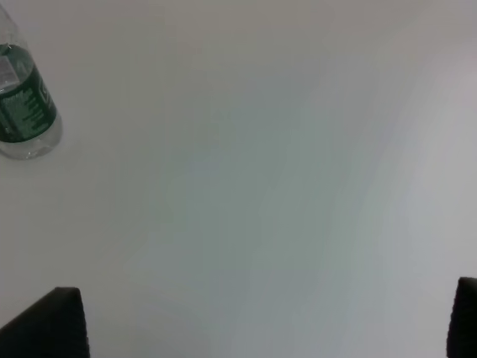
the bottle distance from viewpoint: 35.4 cm
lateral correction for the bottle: left
